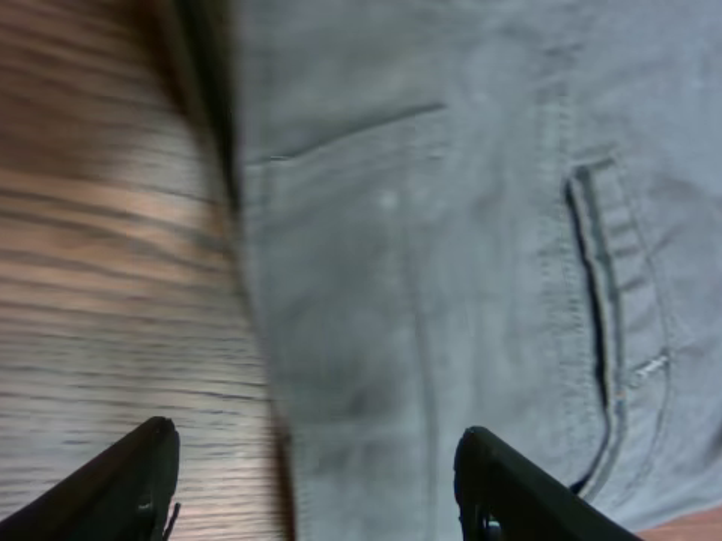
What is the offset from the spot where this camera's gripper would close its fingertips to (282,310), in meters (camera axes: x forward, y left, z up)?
(0.049, 0.015, 0.022)

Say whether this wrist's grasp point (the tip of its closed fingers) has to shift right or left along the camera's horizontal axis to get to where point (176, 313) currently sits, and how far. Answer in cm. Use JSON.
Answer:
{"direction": "left", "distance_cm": 4.2}

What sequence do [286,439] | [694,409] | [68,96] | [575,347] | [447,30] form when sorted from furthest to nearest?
[694,409] > [575,347] > [286,439] > [447,30] > [68,96]

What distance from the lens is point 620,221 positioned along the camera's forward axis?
18.8 centimetres

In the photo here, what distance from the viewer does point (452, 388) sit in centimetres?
17.8

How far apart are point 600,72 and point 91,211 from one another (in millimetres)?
160

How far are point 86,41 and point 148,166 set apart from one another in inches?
1.18

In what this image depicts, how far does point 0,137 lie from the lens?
0.102m

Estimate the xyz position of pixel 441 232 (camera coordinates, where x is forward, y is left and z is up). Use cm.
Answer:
(15.9, -2.5, 1.2)

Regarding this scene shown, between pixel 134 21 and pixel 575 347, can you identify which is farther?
pixel 575 347

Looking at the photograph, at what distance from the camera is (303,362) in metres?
0.152

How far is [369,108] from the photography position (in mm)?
135

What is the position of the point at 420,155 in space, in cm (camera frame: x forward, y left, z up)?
(14.6, -1.7, 3.4)

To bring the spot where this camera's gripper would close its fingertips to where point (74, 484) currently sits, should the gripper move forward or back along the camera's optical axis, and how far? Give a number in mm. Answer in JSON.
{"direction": "back", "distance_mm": 32}

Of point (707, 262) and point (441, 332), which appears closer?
point (441, 332)

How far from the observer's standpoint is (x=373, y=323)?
0.517 ft

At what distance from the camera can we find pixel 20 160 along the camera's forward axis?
0.105m

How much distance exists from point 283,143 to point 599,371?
16.0cm

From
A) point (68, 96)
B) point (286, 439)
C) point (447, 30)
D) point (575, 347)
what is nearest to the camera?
point (68, 96)

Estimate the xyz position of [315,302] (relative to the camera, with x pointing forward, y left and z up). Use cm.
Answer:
(14.7, 1.4, -1.0)

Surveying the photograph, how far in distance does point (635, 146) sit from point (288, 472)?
16.7 centimetres

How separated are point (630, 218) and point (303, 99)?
13.3 cm

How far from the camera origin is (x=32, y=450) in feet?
0.415

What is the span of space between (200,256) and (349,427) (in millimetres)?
78

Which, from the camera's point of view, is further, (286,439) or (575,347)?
(575,347)

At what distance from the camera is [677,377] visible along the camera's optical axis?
22.6 cm

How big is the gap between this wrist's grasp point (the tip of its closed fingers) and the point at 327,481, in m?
0.085
